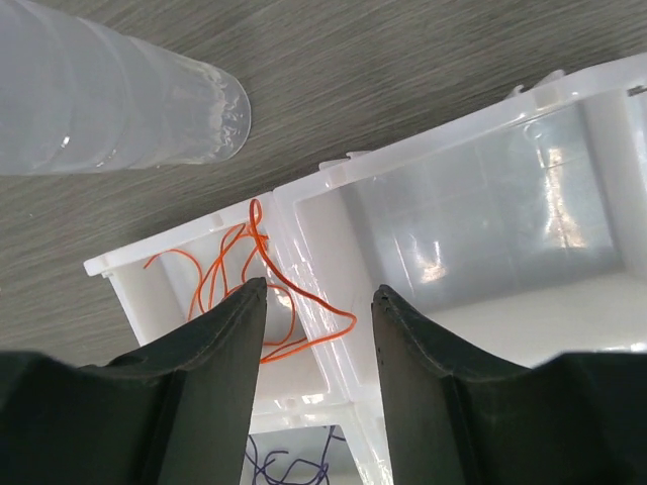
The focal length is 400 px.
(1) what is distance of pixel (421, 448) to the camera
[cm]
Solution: The camera is 7.5 cm from pixel (421, 448).
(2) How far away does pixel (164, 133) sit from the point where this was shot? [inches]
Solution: Its depth is about 7.6 in.
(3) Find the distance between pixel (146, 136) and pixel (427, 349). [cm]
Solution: ~16.2 cm
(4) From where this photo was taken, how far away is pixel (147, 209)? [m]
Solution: The depth is 0.318 m.
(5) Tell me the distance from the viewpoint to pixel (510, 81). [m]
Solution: That's 0.222 m.
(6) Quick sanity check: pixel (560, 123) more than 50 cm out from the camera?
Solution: no
